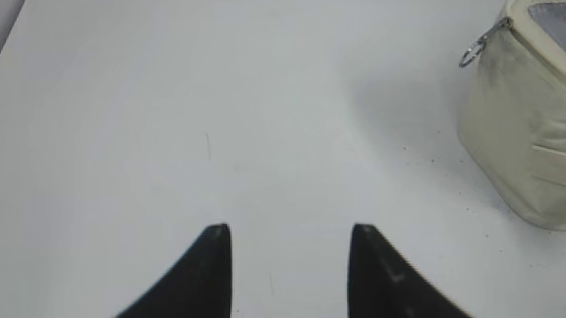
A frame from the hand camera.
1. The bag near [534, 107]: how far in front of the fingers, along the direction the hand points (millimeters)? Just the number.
230
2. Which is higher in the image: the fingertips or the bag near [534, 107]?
the bag near [534, 107]
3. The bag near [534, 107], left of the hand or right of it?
right
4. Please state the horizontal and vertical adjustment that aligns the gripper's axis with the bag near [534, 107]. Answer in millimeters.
178 right, 38 down
